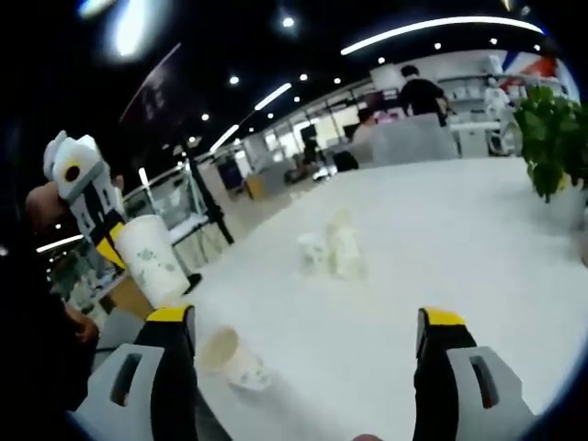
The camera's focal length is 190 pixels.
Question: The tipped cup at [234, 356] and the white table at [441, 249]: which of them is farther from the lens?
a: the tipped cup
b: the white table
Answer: b

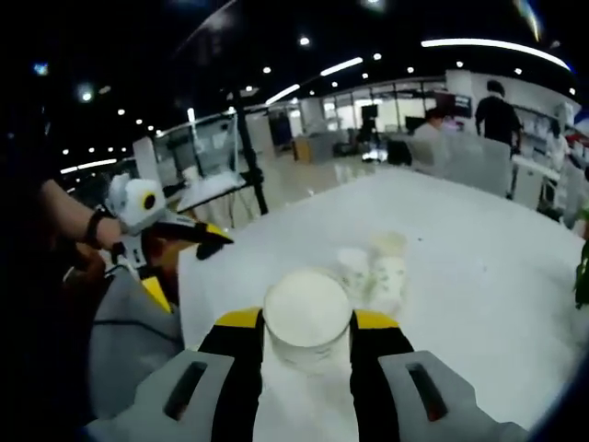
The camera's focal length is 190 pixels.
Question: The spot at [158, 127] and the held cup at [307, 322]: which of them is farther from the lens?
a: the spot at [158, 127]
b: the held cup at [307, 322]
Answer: a

